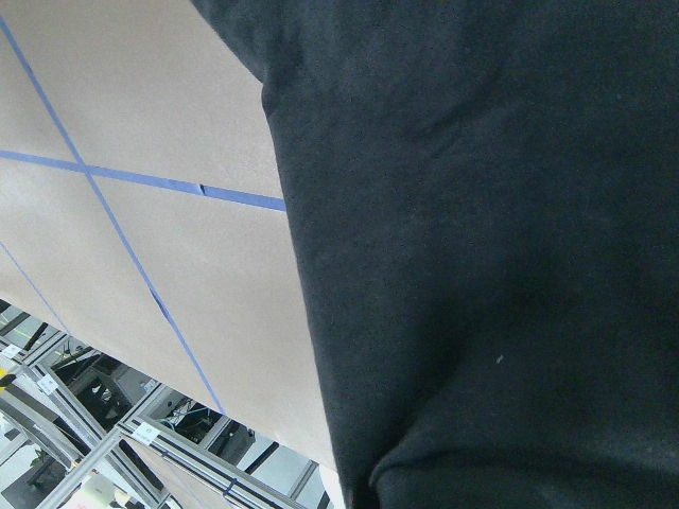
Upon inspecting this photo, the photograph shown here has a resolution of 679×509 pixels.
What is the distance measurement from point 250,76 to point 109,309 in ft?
1.697

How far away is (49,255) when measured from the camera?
0.672 metres

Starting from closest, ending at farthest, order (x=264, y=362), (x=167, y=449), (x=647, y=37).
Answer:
(x=647, y=37), (x=264, y=362), (x=167, y=449)

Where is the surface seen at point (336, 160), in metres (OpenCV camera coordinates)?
(-0.002, -0.047, 0.250)

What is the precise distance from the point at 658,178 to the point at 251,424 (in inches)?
23.16

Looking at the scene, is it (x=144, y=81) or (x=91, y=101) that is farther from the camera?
(x=91, y=101)

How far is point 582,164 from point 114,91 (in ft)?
1.035

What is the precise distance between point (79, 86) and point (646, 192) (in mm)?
384

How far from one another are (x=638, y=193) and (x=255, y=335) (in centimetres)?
36.4

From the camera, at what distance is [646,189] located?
19.4cm

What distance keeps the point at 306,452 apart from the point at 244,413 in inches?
3.85

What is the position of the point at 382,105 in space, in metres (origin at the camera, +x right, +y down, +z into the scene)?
(0.020, -0.069, 0.231)

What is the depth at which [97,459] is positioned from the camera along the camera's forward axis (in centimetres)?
136.3

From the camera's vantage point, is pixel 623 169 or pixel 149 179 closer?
pixel 623 169

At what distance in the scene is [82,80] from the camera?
367mm

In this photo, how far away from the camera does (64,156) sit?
46.0 cm

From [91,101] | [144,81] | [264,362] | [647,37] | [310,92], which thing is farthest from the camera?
[264,362]

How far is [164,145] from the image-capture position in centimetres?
36.2

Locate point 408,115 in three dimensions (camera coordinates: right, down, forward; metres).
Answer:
(0.031, -0.064, 0.226)

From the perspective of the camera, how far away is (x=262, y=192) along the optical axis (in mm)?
335

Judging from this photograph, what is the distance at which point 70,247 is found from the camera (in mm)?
606

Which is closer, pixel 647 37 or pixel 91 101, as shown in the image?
pixel 647 37

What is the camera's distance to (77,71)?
36.3cm
